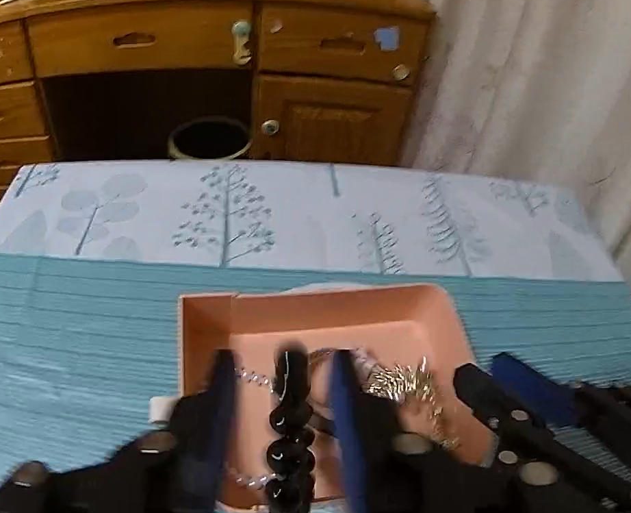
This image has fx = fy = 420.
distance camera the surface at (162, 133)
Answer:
Roughly 121.2 cm.
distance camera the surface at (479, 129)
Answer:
Roughly 64.4 cm.
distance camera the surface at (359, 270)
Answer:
Roughly 34.5 cm.
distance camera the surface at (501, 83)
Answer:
Roughly 53.4 cm.
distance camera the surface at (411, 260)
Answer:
Roughly 36.0 cm.
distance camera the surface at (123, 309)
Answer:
Roughly 29.1 cm.
